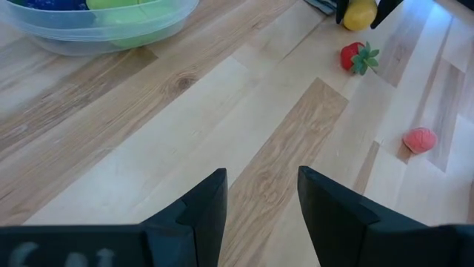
Sorting the yellow lemon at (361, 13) and the pink toy ball by pixel row counted from the top, largest first, which ends up first in the list: the yellow lemon or the pink toy ball?
Options: the yellow lemon | the pink toy ball
Answer: the pink toy ball
If the left and right halves of the photo were swapped, would the pink toy ball end up in the right half?
Options: no | yes
Answer: no
If the right half of the photo were blacked out, could you still see the yellow lemon?
Options: no | yes
Answer: no
Calling sorted(objects, key=lambda o: o.y) on pixel coordinates with y pointing down, which is last, the pink toy ball or the yellow lemon?
Options: the yellow lemon | the pink toy ball
Answer: the pink toy ball
In standard image coordinates, is the x value of the yellow lemon less than half the image width?
Options: yes | no
Answer: no
With col = int(2 * x / width), which index would the pink toy ball get, column 0 or column 1?
Options: column 0 | column 1
Answer: column 1
